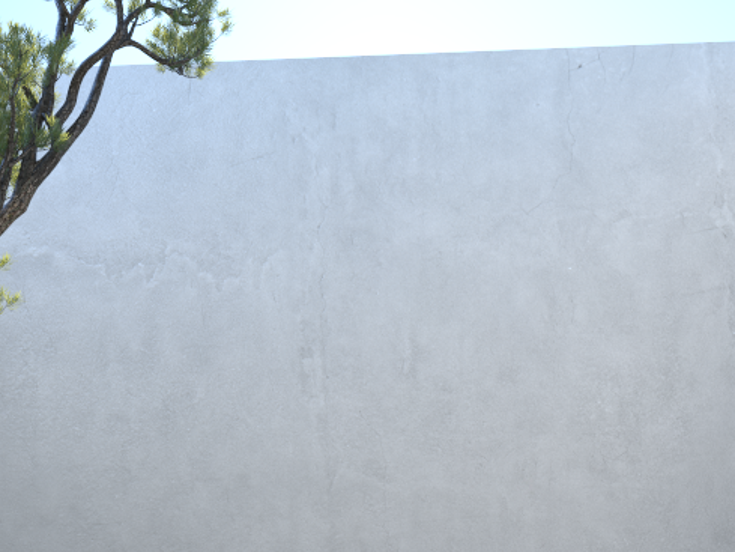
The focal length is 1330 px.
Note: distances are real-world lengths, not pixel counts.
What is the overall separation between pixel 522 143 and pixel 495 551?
5.77ft

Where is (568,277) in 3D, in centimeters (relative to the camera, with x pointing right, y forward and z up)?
(86, 582, -1)

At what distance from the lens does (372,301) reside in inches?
228

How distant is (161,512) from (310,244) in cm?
132

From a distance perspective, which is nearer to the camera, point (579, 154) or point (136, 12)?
point (136, 12)

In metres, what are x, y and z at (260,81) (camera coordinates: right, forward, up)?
(-0.47, 5.95, 0.83)

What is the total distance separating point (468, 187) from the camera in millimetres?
5882

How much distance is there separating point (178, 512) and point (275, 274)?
3.64 feet

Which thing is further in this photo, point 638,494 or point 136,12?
point 638,494

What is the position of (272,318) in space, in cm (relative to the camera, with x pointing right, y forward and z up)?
(-41, 577, -18)

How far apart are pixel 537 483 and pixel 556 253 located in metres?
0.99

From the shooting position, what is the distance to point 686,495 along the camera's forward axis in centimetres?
566

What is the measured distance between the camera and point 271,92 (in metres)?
5.94

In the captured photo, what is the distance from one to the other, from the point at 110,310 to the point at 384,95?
1.50m

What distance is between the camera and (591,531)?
563cm

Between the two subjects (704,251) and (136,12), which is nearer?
(136,12)

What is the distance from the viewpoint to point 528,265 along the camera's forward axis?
5826 mm

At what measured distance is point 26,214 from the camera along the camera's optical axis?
584 centimetres

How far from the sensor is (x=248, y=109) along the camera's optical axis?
5927mm

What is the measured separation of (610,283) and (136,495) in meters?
2.24

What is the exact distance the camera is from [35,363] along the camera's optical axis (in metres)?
5.72
